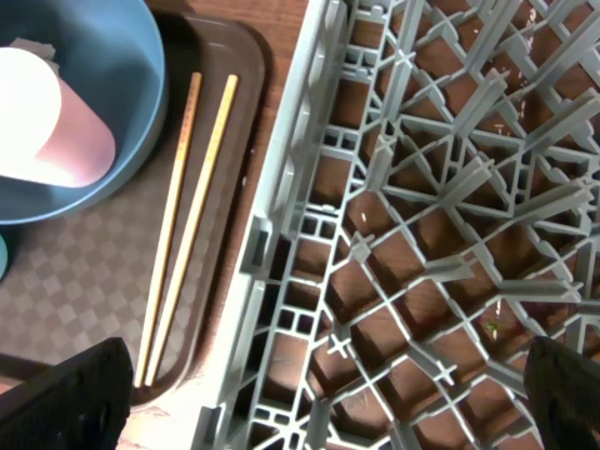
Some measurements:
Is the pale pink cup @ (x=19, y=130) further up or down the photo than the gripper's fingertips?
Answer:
up
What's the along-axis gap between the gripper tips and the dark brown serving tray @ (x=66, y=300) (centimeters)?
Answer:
~17.7 cm
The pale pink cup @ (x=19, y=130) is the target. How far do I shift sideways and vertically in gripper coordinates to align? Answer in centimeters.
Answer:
left 17.3 cm, then up 2.4 cm
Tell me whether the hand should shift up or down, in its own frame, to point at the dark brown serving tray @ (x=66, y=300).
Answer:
down
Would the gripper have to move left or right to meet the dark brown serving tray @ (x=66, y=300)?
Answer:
left
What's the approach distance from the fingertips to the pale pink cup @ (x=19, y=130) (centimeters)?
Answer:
~15.7 cm
